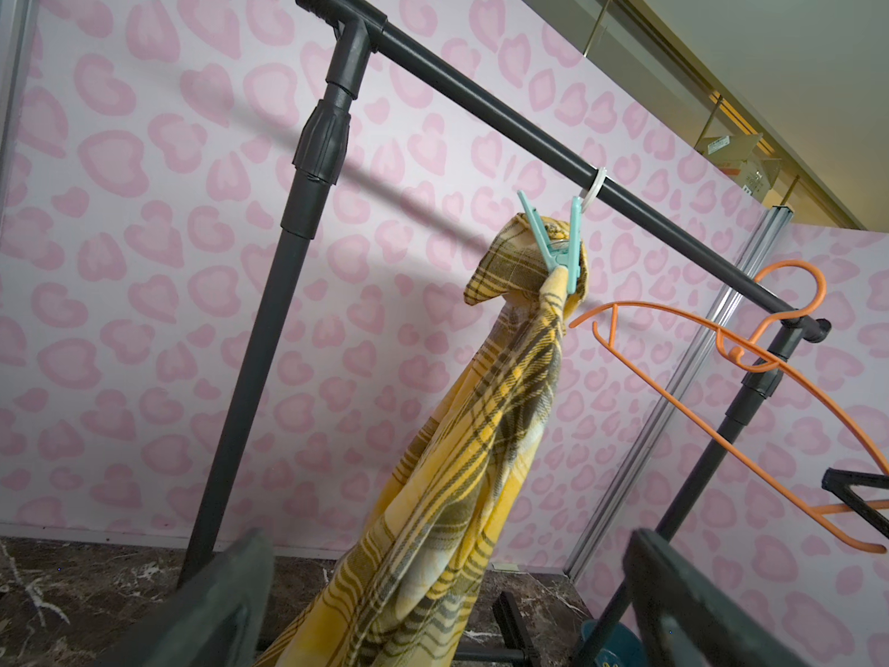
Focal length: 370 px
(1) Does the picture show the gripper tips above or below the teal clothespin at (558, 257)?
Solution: The gripper tips appear below the teal clothespin at (558, 257) in the picture.
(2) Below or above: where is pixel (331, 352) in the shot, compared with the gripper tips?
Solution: In the shot, pixel (331, 352) is above the gripper tips.
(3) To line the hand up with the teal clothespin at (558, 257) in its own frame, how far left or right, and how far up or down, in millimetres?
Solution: The gripper should go 71mm to the right and 20mm up.
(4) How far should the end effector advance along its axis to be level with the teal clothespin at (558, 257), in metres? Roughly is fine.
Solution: Roughly 0.17m ahead of the tips.
